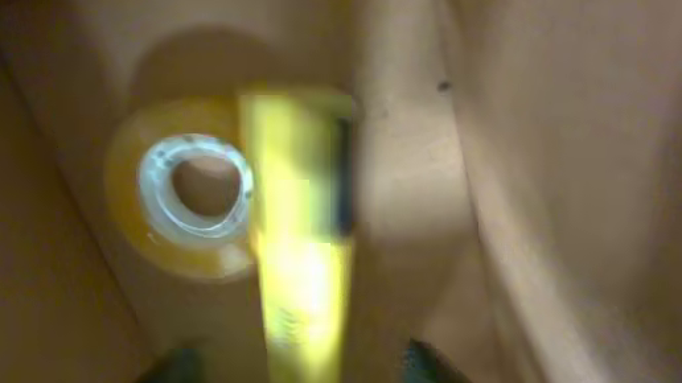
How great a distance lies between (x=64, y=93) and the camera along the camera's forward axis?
0.426 ft

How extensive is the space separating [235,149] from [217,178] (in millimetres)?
18

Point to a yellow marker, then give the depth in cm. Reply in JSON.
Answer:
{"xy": [303, 272], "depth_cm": 12.7}

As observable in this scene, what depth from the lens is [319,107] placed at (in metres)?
0.115

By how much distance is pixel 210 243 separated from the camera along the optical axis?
13.4 centimetres

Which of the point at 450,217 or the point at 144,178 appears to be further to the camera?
the point at 450,217

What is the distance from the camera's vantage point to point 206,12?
4.95 inches

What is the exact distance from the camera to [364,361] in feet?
0.543

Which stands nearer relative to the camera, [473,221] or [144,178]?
[144,178]

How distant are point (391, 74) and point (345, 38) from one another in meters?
0.018

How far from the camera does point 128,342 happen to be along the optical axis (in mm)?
148

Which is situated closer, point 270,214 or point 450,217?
point 270,214

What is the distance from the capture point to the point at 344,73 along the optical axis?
0.434 ft

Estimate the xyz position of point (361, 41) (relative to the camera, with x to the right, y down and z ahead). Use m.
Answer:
(0.006, -0.045, 0.130)

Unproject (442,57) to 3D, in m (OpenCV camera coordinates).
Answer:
(0.030, -0.040, 0.132)

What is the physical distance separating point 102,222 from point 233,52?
75 mm

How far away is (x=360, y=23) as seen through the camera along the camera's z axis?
12.8cm

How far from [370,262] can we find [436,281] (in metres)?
0.025
